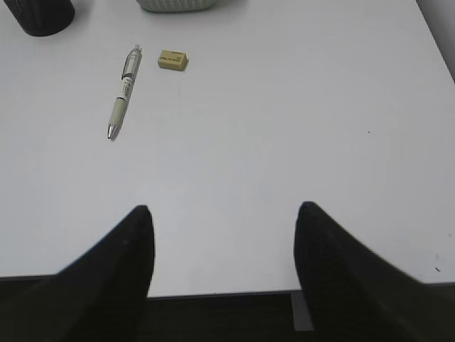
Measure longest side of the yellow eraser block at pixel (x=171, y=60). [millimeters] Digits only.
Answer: 35
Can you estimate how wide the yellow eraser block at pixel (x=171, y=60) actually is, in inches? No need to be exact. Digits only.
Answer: 1
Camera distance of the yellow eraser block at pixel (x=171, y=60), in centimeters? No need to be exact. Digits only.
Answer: 43
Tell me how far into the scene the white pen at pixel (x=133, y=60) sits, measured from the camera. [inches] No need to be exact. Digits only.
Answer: 18
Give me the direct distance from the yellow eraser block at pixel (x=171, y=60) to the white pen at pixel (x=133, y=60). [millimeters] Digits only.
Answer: 55
